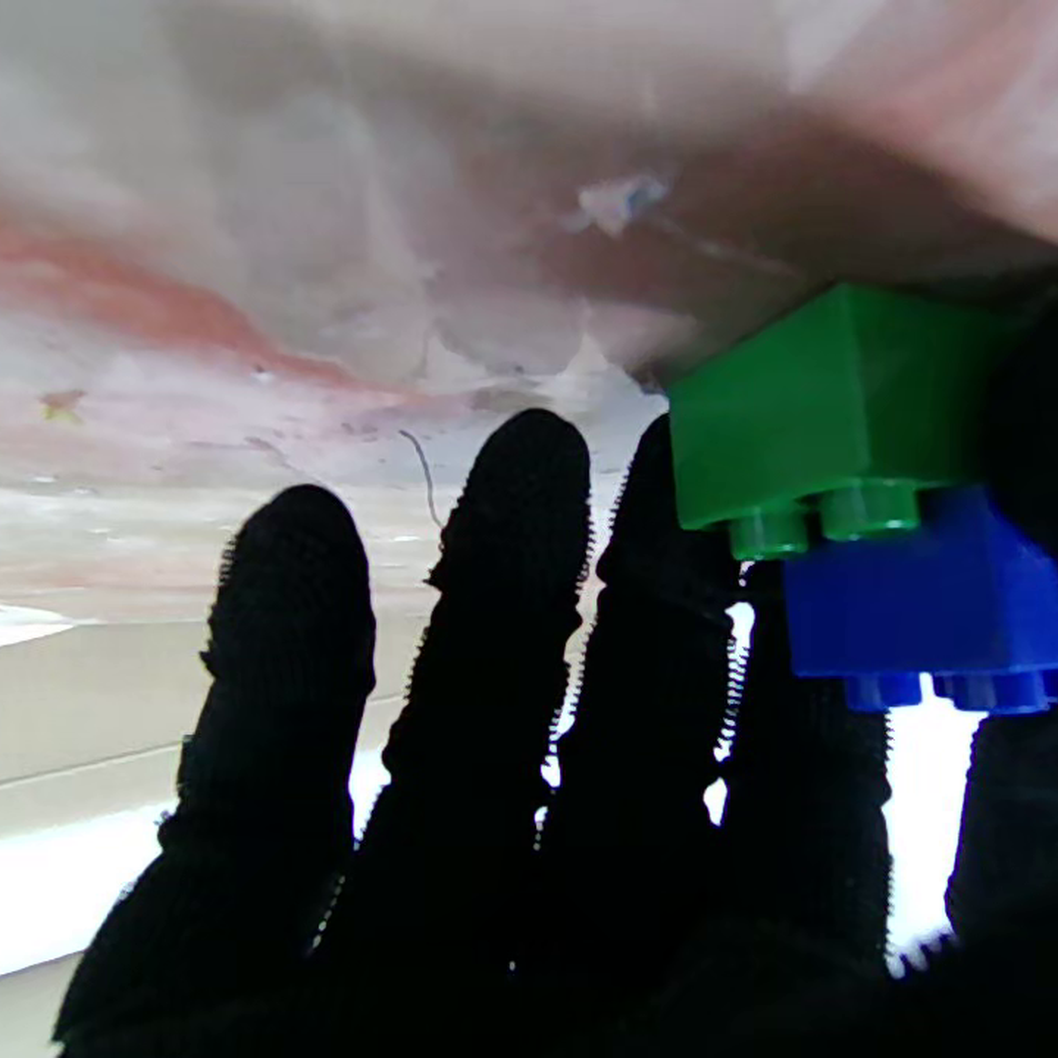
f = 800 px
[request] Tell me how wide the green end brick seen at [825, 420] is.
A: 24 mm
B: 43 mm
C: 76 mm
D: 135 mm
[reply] A
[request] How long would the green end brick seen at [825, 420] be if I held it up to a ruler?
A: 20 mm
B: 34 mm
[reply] B
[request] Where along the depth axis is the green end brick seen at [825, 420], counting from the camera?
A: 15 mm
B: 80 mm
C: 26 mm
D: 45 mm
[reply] B
